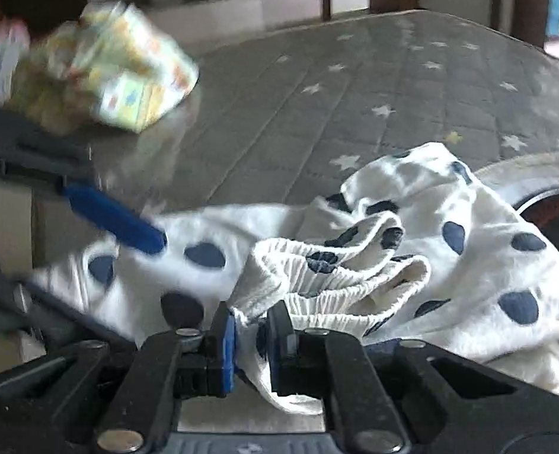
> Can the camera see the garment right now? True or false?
true
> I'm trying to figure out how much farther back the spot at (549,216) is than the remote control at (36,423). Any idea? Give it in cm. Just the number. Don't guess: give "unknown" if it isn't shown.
unknown
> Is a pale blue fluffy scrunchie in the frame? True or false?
false
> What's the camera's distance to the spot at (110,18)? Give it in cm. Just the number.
39.0
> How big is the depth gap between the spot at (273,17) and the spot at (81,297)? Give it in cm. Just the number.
320.7
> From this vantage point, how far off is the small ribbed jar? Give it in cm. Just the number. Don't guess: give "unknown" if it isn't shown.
unknown
